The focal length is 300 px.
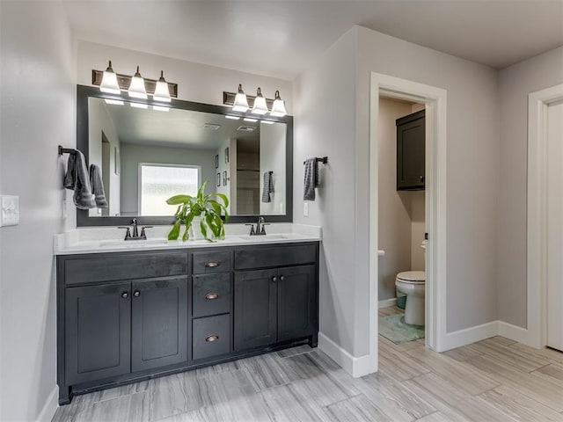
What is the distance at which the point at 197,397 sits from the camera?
188 centimetres

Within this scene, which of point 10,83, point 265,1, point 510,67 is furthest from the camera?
point 510,67

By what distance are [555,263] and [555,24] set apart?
183cm

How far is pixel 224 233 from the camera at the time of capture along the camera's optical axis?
2.51m

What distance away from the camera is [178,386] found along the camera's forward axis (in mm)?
1995

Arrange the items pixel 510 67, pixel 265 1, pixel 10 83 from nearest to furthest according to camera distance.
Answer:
1. pixel 10 83
2. pixel 265 1
3. pixel 510 67

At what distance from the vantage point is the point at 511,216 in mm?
2715

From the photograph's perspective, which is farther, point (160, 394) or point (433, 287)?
point (433, 287)

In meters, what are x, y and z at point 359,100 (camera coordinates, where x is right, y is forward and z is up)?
(0.55, 2.11, 0.78)

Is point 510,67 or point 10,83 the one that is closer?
point 10,83

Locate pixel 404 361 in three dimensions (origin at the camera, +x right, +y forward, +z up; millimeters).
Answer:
(951, 2311, -1169)

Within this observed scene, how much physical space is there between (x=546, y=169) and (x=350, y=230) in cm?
187

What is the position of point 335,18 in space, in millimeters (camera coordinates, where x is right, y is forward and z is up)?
(364, 2008, 1294)

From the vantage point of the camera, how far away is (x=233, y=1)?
183 centimetres

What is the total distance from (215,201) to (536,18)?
2.65 metres

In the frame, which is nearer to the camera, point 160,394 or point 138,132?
point 160,394

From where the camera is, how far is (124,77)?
93.6 inches

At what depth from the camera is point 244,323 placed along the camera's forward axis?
7.54 ft

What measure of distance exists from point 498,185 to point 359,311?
1883mm

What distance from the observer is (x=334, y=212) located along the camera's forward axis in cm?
236

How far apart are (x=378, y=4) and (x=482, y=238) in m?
2.15

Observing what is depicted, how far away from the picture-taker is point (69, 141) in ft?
6.86

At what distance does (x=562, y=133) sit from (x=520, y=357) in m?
1.85
